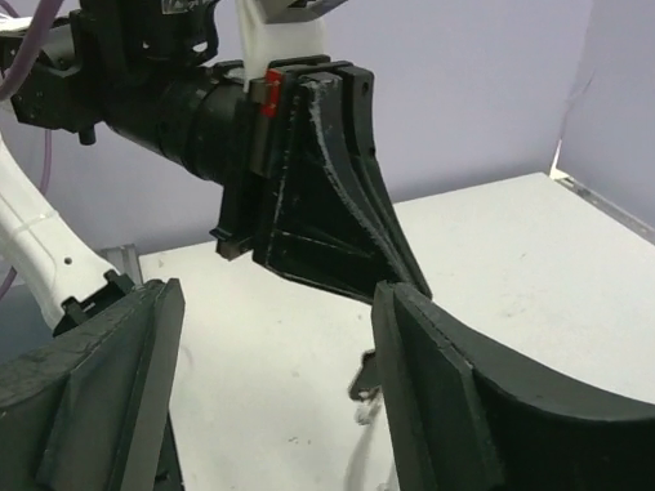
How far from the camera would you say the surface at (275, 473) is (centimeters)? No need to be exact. 52
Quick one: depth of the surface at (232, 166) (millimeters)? 258
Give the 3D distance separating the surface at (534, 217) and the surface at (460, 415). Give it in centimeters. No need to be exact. 87
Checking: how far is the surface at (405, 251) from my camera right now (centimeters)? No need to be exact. 27
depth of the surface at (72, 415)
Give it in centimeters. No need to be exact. 7
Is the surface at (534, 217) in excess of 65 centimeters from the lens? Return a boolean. true
